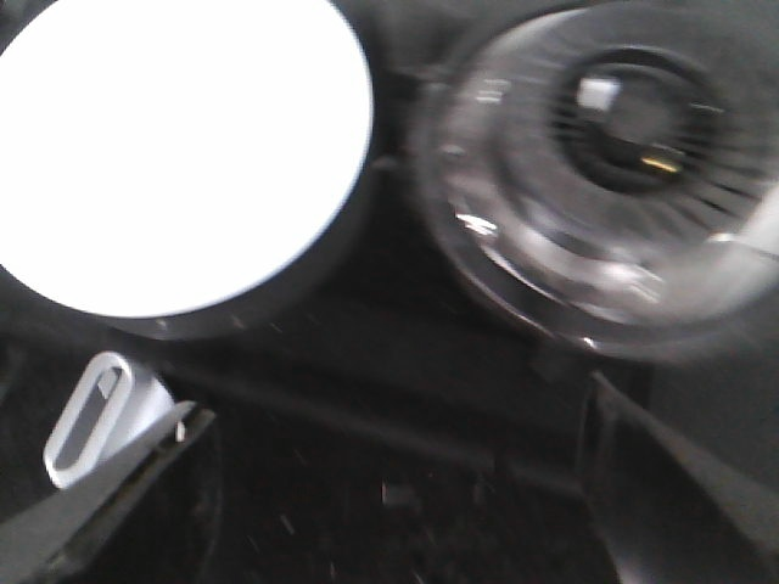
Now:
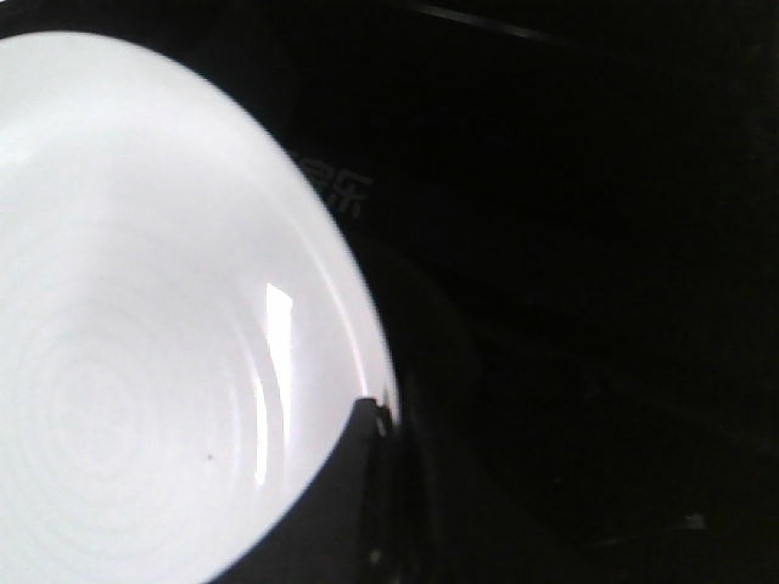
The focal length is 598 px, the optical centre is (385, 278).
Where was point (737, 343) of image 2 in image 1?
[413, 347]
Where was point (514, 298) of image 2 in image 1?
[265, 334]
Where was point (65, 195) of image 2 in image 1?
out of view
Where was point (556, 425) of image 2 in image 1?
[298, 423]
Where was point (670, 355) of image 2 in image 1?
[371, 361]
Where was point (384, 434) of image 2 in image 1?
on the gripper
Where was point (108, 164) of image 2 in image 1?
out of view
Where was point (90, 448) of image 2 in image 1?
out of view
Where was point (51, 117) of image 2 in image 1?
out of view
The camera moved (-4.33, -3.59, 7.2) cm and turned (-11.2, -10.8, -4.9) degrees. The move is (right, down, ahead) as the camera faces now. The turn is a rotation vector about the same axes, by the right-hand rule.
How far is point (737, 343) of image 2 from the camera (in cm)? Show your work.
In image 1: (413, 347)
Lens distortion: small
Without the rotation = (413, 347) rotated by (11.2, 10.8, 4.9) degrees = (527, 237)
Disparity in x = 527 − 737 = -210 px
Pixels from centre = 527 − 385 = 142 px
Depth = (focal length × move right − pixels from centre × move ahead) ÷ disparity = (598 × (-4.33) − 142 × 7.2) ÷ (-210) = (-2589.34 − 1022.4) ÷ (-210) = -3611.74 ÷ (-210) = 17.2 cm
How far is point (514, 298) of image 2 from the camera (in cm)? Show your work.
In image 1: (265, 334)
Lens distortion: small
Without the rotation = (265, 334) rotated by (11.2, 10.8, 4.9) degrees = (380, 211)
Disparity in x = 380 − 514 = -134 px
Pixels from centre = 380 − 385 = -5 px
Depth = (focal length × move right − pixels from centre × move ahead) ÷ disparity = (598 × (-4.33) − (-5) × 7.2) ÷ (-134) = (-2589.34 − (-36)) ÷ (-134) = -2553.34 ÷ (-134) = 19.1 cm
